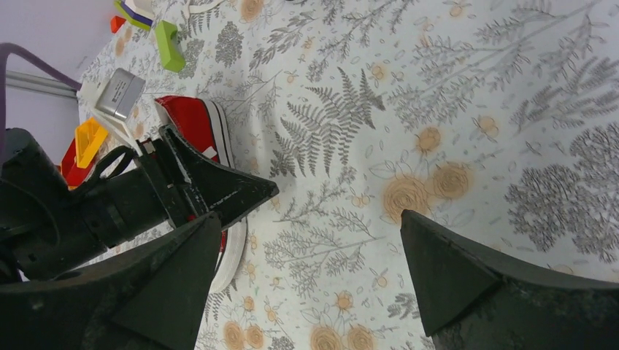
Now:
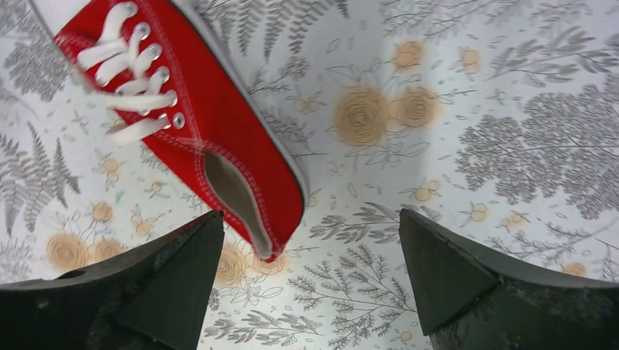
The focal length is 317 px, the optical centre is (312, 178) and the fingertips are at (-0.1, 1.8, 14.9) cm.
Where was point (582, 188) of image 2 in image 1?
out of view
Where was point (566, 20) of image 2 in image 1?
[579, 56]
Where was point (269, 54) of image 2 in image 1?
[329, 170]
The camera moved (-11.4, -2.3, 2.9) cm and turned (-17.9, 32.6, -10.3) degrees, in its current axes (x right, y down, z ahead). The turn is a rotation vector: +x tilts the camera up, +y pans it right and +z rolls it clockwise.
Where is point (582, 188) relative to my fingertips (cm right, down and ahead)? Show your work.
Same point in image 1: out of view, so can't triangulate
Estimated depth ≈ 24.1 cm
Right of the camera ≈ 20.9 cm
Down from the camera ≈ 0.8 cm
From the fingertips = (right, down, depth) − fingertips = (20.9, 0.8, 24.1) − (-0.1, 1.8, 14.9) = (21.0, -1.0, 9.2) cm
Between the fingers? no
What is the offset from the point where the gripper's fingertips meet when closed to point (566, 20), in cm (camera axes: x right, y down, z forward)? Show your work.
Same point in image 1: (579, 56)
Lens distortion: small
With the camera's turn undone = (579, 56) rotated by (17.9, -32.6, 10.3) degrees = (392, 7)
Parallax in x = 392 − 566 = -174 px
Pixels from centre = 392 − 312 = 80 px
Depth = (focal length × move right − pixels from centre × move ahead) / parallax = (317 × (-11.4) − 80 × 2.9) / (-174) = (-3613.8 − 232) / (-174) = -3845.8 / (-174) = 22.1 cm
Right of the camera ≈ 18.0 cm
Down from the camera ≈ -11.2 cm
From the fingertips = (right, down, depth) − fingertips = (18.0, -11.2, 22.1) − (-0.1, 1.8, 14.9) = (18.1, -13.0, 7.2) cm
Between the fingers? no
